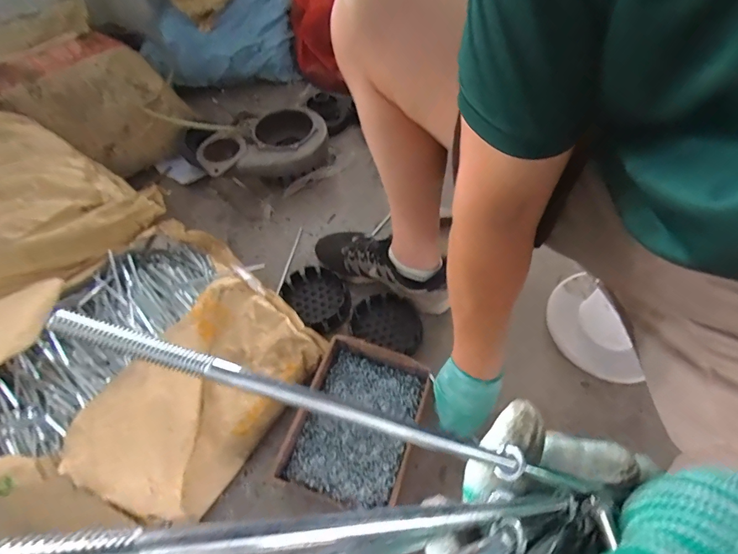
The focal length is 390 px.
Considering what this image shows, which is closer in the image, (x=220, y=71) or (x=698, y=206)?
(x=698, y=206)

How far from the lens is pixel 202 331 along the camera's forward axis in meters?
0.644

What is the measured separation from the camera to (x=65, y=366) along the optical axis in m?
0.643

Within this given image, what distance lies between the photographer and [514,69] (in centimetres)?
25.1

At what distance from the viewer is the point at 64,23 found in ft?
2.839

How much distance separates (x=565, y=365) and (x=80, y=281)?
0.871 metres

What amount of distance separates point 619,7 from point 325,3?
3.548ft

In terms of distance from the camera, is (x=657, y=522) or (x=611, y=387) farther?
(x=611, y=387)

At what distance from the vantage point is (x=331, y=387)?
25.14 inches

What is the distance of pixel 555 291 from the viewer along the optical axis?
2.425 feet

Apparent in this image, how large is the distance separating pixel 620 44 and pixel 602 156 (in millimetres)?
125

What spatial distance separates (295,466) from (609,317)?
1.934 ft

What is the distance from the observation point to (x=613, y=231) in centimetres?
36.4

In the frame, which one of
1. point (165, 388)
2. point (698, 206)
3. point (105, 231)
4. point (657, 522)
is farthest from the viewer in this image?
point (105, 231)

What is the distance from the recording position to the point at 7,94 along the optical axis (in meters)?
0.700

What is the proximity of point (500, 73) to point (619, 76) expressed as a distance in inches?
2.78

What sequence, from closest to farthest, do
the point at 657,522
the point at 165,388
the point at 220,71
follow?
the point at 657,522 < the point at 165,388 < the point at 220,71

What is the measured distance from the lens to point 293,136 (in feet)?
3.109

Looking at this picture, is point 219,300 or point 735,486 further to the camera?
point 219,300

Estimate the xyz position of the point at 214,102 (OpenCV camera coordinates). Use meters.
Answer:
(-0.409, -0.462, 1.040)

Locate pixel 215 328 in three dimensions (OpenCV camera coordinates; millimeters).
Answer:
(-256, 87, 648)

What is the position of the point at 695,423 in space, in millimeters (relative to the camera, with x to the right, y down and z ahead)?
(285, 128, 327)

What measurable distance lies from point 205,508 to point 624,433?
0.653 m
